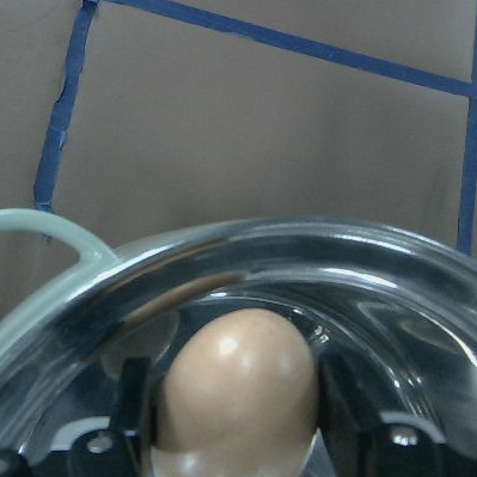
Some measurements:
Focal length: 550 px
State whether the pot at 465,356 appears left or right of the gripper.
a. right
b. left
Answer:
a.
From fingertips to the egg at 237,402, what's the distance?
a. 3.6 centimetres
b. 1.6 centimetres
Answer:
b.
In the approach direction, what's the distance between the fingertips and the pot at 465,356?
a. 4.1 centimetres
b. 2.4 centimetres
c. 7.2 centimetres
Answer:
a.
